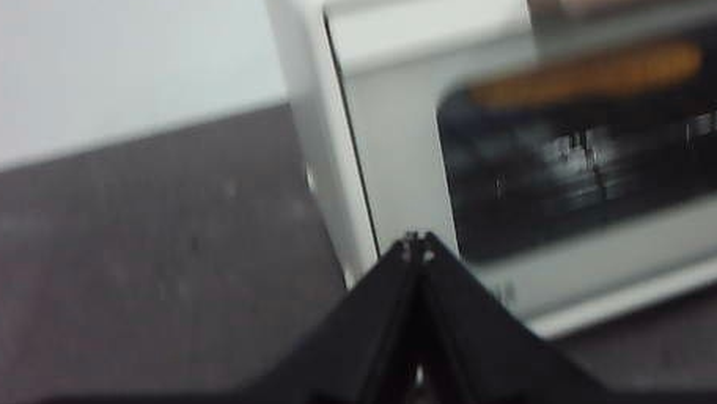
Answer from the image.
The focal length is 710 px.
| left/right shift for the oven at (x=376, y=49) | 1.6 cm to the left |
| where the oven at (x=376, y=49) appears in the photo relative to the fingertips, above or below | above |
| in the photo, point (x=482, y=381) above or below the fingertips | below |
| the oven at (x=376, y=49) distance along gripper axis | 13.6 cm |
